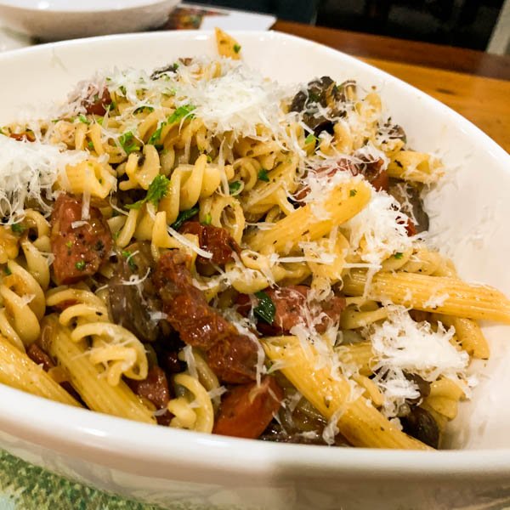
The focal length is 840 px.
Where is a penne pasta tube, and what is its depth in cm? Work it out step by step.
Location: (337, 398)
Edges: (263, 340), (427, 449)
Size in pixels = √((427 − 263)² + (449 − 340)²) = 197 px
Real size ≈ 4.7 cm
Distance from the camera = focal length × real size ÷ size in pixels = 840 × 4.7 ÷ 197 = 20.0 cm
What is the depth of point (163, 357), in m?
0.21
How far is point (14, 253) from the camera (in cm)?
21.3
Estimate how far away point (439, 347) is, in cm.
21.7
